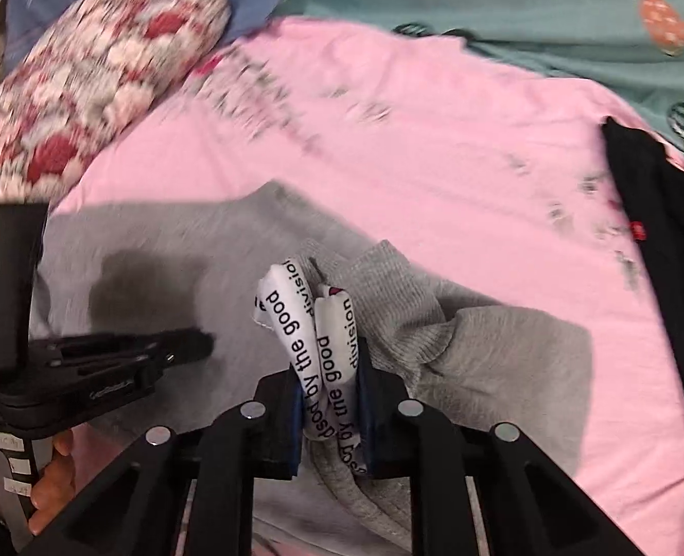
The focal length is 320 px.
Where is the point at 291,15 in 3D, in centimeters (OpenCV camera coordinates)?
(-8.7, -47.0, 42.1)

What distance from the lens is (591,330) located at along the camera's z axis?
7.78 inches

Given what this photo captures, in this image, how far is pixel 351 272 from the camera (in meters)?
0.172

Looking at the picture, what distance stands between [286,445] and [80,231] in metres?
0.308

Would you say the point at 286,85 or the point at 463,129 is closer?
the point at 463,129

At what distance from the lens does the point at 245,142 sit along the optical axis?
0.312m

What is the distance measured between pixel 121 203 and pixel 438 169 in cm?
31.0

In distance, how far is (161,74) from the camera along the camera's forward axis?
1.149 feet

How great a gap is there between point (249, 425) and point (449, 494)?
0.051 metres

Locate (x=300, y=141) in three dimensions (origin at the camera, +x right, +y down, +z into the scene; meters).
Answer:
(-0.042, -0.140, 0.304)

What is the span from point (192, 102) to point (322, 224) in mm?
309

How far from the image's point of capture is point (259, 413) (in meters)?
0.079

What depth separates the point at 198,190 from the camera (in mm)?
281

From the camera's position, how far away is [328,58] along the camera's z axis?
1.229ft

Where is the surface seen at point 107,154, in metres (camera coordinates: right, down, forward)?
(-0.323, -0.169, 0.325)

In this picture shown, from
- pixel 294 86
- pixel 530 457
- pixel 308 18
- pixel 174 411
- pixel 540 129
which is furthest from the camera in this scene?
pixel 308 18

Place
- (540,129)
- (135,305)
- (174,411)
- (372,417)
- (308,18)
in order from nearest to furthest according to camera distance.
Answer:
(372,417), (174,411), (135,305), (540,129), (308,18)

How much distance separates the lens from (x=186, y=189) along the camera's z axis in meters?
0.283

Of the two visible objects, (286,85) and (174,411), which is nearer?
(174,411)

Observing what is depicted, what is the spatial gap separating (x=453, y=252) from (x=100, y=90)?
483 millimetres

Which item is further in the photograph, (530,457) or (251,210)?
(251,210)

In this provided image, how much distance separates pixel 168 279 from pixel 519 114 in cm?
42.1

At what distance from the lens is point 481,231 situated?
24.6 centimetres
